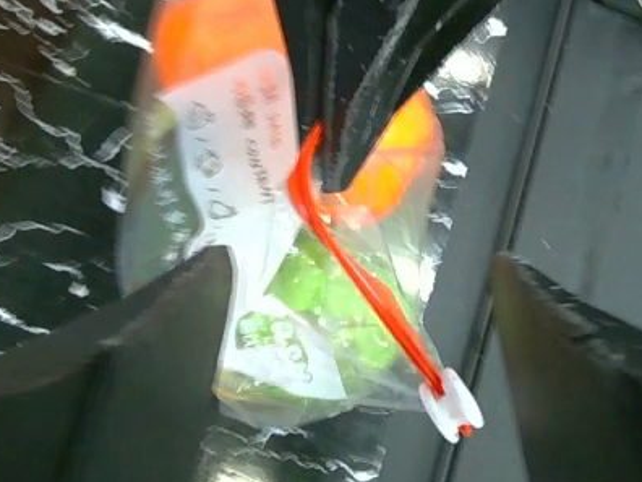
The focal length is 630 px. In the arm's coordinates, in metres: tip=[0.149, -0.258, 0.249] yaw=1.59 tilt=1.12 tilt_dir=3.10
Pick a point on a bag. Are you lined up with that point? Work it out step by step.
Bag: at (325, 339)
Where the gripper would land if lowered vertically: (352, 275)
Error right in the picture ~ -0.006 m
Error up in the picture ~ -0.017 m
Picture right, in the arm's axes = (cos(yaw), sin(yaw)) = (cos(1.59), sin(1.59)) = (-0.019, 1.000)
Picture up, in the arm's axes = (-sin(yaw), cos(yaw)) = (-1.000, -0.019)
Move = error right * picture right + error up * picture up = -0.006 * (-0.019, 1.000) + (-0.017) * (-1.000, -0.019) = (0.017, -0.006) m
New position = tip + move = (0.149, -0.258) + (0.017, -0.006) = (0.166, -0.264) m
Distance to move = sqrt(0.017**2 + (-0.006)**2) = 0.018 m
Lined up (within 0.02 m)? 0.018 < 0.02, so yes
